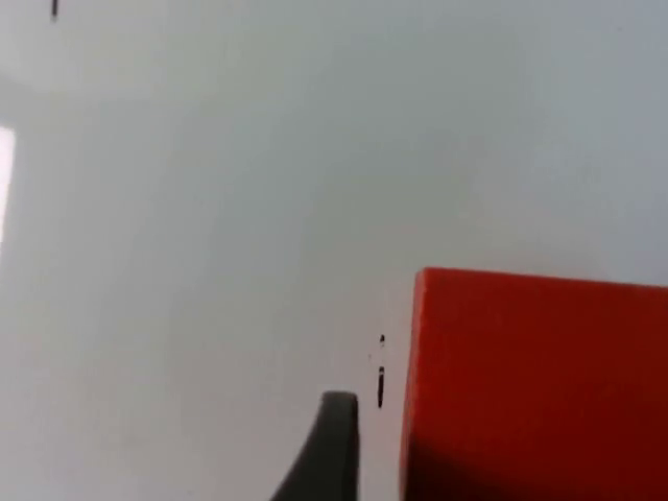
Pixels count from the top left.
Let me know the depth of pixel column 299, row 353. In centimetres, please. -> That's 17.0cm.
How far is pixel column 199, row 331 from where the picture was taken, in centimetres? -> Looks like 17.5cm.
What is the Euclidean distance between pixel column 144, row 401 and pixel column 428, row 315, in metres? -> Estimated: 0.097m.
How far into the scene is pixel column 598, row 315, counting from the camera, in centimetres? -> Roughly 11.0cm from the viewpoint.
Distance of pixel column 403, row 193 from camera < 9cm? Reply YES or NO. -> NO
